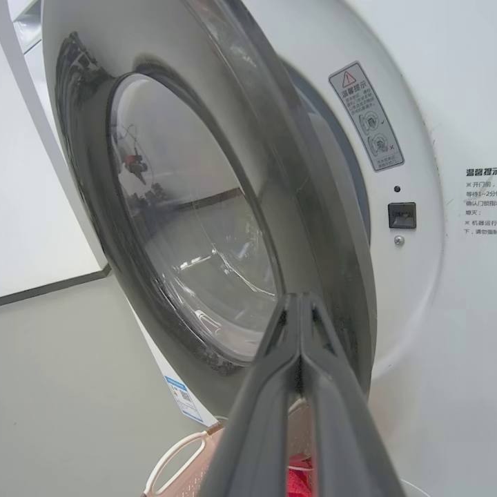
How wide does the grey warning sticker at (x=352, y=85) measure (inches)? 1.0
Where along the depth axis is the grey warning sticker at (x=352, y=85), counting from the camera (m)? 0.254
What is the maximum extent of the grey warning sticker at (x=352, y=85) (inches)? 3.2
